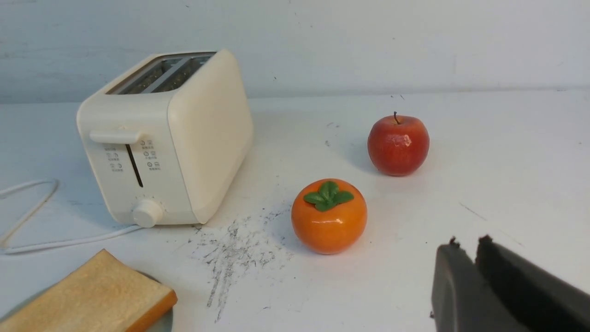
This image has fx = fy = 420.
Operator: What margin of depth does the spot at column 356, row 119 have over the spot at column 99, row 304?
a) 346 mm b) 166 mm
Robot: a)
